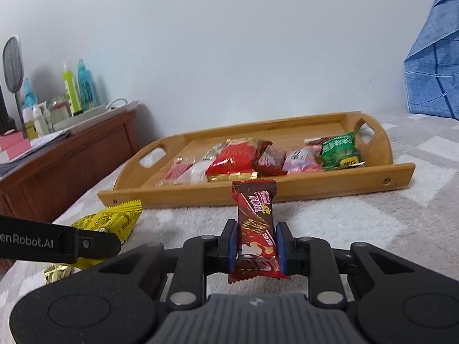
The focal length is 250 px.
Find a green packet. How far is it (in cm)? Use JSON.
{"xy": [340, 153], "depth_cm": 26.3}
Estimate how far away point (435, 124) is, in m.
0.413
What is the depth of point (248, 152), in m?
0.288
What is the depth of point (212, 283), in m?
0.161
